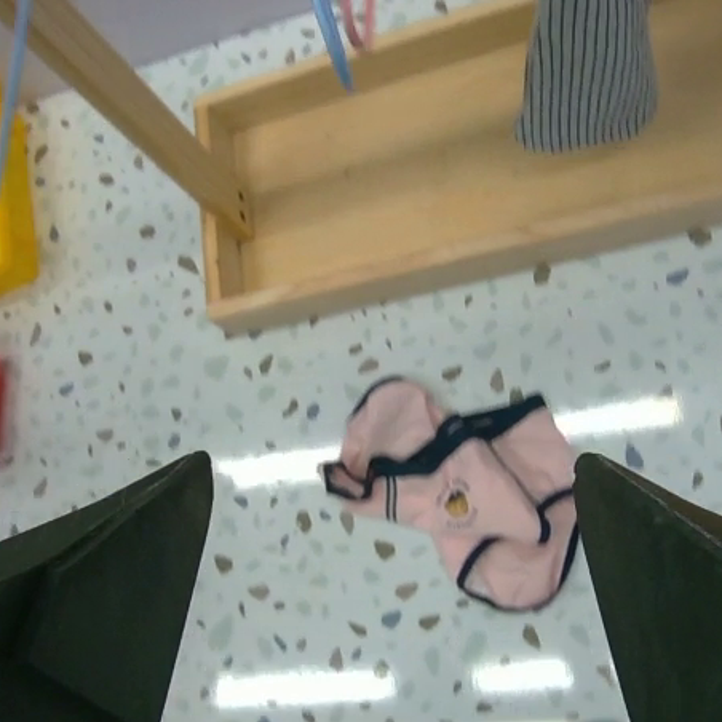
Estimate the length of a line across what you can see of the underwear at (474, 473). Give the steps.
Physical span: about 14.0 cm
Opposite edges: (431, 535), (529, 396)
Span in pixels = sqrt((529 - 431)^2 + (535 - 396)^2) = 170 px
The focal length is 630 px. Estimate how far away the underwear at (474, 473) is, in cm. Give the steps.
Distance from the camera = focal length * physical span / span in pixels = 630 * 14.0 / 170 = 51.9 cm
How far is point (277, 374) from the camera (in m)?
0.594
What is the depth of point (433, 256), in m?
0.521
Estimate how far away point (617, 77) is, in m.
0.379
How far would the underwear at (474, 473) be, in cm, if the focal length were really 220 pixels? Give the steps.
Distance from the camera = focal length * physical span / span in pixels = 220 * 14.0 / 170 = 18.1 cm
